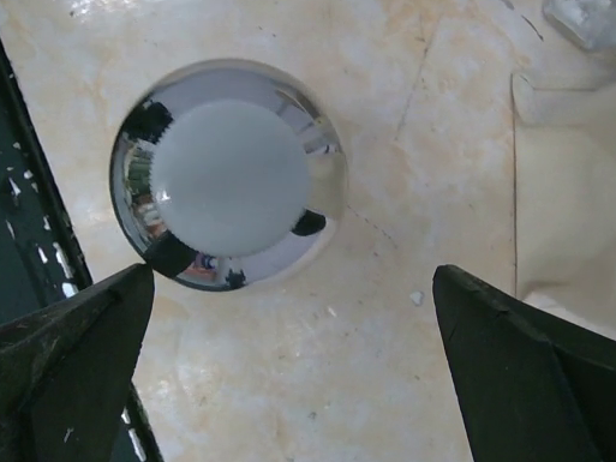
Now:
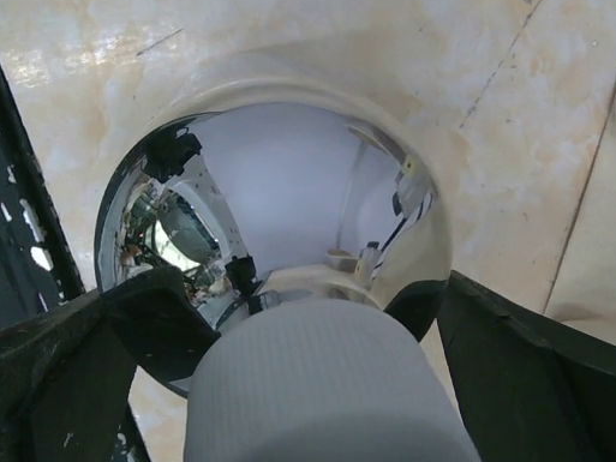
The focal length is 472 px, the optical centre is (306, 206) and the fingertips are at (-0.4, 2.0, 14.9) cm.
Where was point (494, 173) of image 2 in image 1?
[433, 173]
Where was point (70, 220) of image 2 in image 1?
[93, 254]
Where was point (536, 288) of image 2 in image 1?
[502, 271]
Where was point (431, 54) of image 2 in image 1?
[358, 88]
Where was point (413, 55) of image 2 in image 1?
[344, 91]
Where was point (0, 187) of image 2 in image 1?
[38, 235]
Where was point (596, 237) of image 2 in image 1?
[536, 214]
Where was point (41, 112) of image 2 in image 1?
[68, 172]
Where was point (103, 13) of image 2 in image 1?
[111, 94]
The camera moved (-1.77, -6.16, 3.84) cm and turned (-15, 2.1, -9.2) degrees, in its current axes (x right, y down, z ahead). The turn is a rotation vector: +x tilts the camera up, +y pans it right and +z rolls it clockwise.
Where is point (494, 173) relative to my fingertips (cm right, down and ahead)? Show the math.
Match in image 1: (433, 173)
Lens distortion: small
Without the rotation = (433, 173) rotated by (15, -2.1, 9.2) degrees = (434, 66)
Parallax in y = 66 - 173 = -107 px
Pixels from centre = 66 - 206 = -140 px
Depth = (focal length × move down - pixels from centre × move ahead) / parallax = (472 × (-6.16) - (-140) × 3.84) / (-107) = (-2907.52 - (-537.6)) / (-107) = -2369.92 / (-107) = 22.1 cm
Right of the camera = (x - centre x) × depth / focal length = (494 - 306) × 22.1 / 472 = 8.8 cm
Down from the camera = (y - centre y) × depth / focal length = (173 - 206) × 22.1 / 472 = -1.5 cm
From the fingertips = (right, down, depth) - fingertips = (8.8, -1.5, 22.1) - (-0.4, 2.0, 14.9) = (9.2, -3.5, 7.2) cm
Between the fingers? no
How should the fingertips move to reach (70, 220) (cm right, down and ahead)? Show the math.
Match in image 1: (93, 254)
Lens distortion: small
Without the rotation = (93, 254) rotated by (15, -2.1, 9.2) degrees = (73, 92)
Parallax in y = 92 - 220 = -128 px
Pixels from centre = 92 - 206 = -114 px
Depth = (focal length × move down - pixels from centre × move ahead) / parallax = (472 × (-6.16) - (-114) × 3.84) / (-128) = (-2907.52 - (-437.76)) / (-128) = -2469.76 / (-128) = 19.3 cm
Right of the camera = (x - centre x) × depth / focal length = (70 - 306) × 19.3 / 472 = -9.7 cm
Down from the camera = (y - centre y) × depth / focal length = (220 - 206) × 19.3 / 472 = 0.6 cm
From the fingertips = (right, down, depth) - fingertips = (-9.7, 0.6, 19.3) - (-0.4, 2.0, 14.9) = (-9.3, -1.4, 4.4) cm
Between the fingers? no
